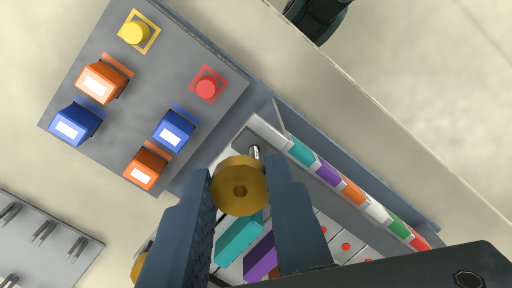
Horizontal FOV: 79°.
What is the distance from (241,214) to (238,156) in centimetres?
2.7

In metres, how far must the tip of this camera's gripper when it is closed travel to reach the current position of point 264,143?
0.05

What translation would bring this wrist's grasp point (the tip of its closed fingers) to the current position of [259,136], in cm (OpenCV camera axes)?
(1.0, -2.2, 5.2)

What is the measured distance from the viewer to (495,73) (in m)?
1.14

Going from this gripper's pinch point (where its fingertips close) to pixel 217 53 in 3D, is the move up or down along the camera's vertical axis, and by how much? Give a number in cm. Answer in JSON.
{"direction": "up", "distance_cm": 10.0}

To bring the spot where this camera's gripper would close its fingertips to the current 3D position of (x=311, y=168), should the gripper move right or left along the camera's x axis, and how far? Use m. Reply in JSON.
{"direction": "right", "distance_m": 0.047}

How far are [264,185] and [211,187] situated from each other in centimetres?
2.4

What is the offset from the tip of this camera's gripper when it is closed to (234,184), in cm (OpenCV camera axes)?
(-0.2, 0.1, -1.1)

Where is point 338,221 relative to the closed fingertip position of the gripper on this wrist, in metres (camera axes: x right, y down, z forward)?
(0.067, 0.039, 0.074)

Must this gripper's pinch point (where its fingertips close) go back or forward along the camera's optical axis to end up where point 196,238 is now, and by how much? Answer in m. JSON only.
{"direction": "back", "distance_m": 0.047}

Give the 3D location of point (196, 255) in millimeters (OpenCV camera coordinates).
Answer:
(-19, 36, 102)

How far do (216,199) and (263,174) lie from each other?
25 mm

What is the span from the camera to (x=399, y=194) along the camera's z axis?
0.36 metres

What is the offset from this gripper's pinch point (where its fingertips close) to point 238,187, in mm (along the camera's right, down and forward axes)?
(-1, 4, 0)

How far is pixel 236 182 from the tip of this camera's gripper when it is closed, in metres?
0.01

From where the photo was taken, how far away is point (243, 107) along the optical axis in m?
0.31

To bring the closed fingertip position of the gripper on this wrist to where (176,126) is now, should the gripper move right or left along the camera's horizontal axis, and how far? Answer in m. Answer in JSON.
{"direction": "left", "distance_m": 0.060}

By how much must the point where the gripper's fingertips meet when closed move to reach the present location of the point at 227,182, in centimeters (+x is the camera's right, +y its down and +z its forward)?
(-0.5, 0.0, -1.2)

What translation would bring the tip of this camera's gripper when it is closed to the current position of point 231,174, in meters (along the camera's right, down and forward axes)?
(-0.003, -0.004, -0.013)

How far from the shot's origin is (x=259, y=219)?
8.41 inches
